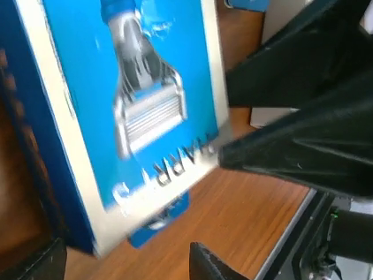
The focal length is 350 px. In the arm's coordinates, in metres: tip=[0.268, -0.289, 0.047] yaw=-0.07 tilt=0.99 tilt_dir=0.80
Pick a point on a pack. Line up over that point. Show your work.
Pack: at (123, 93)
Where the gripper would land: (122, 247)
Offset right in the image ≈ -0.001 m
Offset up in the image ≈ 0.065 m
Image right, in the arm's axes = (cos(yaw), sin(yaw)) = (cos(-0.07), sin(-0.07)) = (0.998, -0.070)
Image up, in the arm's axes = (-sin(yaw), cos(yaw)) = (0.070, 0.998)
Move = offset right · image right + offset up · image up = -0.001 · (0.998, -0.070) + 0.065 · (0.070, 0.998) = (0.004, 0.065) m
Target = tip + move = (0.268, -0.289) + (0.004, 0.065) = (0.272, -0.224) m
Length of the move = √(0.004² + 0.065²) = 0.065 m
Lined up already (within 0.02 m)? 0.065 ≥ 0.02, so no
